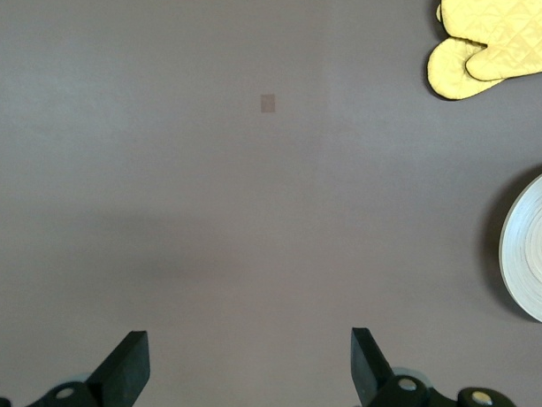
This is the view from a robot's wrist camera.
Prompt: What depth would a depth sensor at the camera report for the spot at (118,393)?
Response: 4.8in

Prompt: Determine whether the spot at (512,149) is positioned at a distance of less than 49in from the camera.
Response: yes

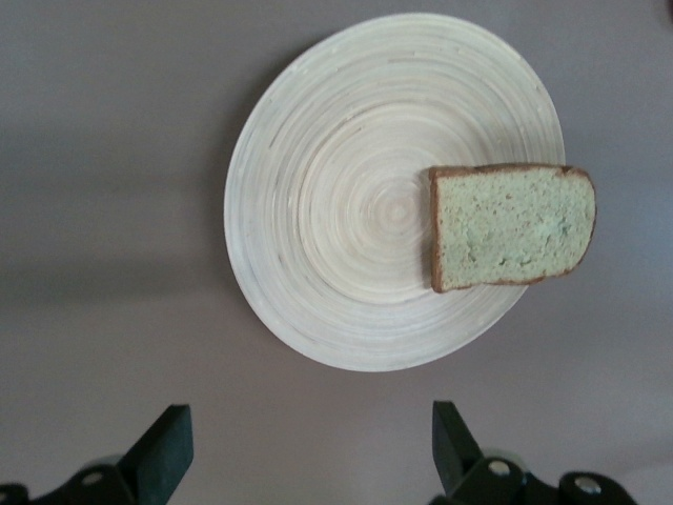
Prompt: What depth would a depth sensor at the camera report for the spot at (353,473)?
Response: 18.7in

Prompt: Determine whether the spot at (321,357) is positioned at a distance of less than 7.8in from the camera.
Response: no

